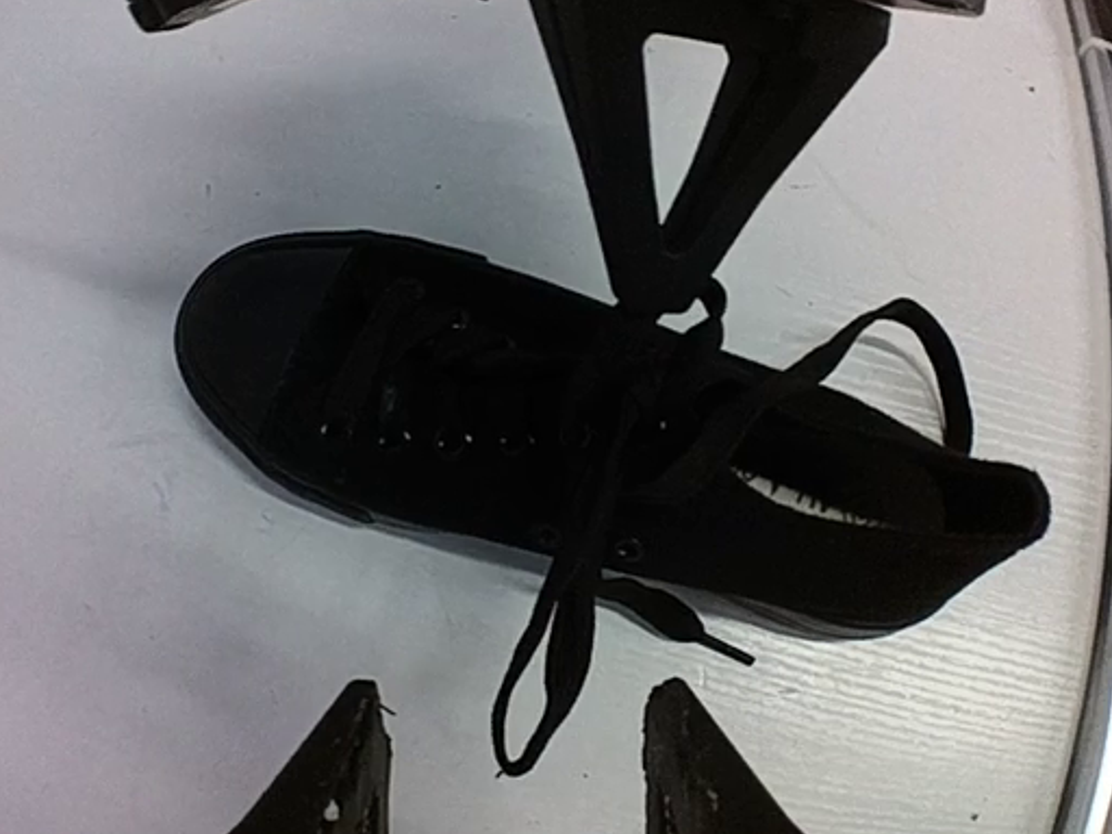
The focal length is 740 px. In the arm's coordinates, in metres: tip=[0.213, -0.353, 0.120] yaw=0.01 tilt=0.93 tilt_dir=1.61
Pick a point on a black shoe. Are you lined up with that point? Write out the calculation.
Black shoe: pixel (415, 383)
Going straight down, the gripper lands at: (545, 697)
Error right in the image ≈ -0.032 m
Error up in the image ≈ 0.080 m
Image right, in the arm's axes = (cos(yaw), sin(yaw)) = (cos(0.01), sin(0.01)) = (1.000, 0.010)
Image up, in the arm's axes = (-sin(yaw), cos(yaw)) = (-0.010, 1.000)
Move = error right · image right + error up · image up = -0.032 · (1.000, 0.010) + 0.080 · (-0.010, 1.000) = (-0.033, 0.080) m
New position = tip + move = (0.213, -0.353) + (-0.033, 0.080) = (0.180, -0.273) m
Length of the move = √((-0.033)² + 0.080²) = 0.087 m
Lined up (within 0.02 m)? 0.087 ≥ 0.02, so no
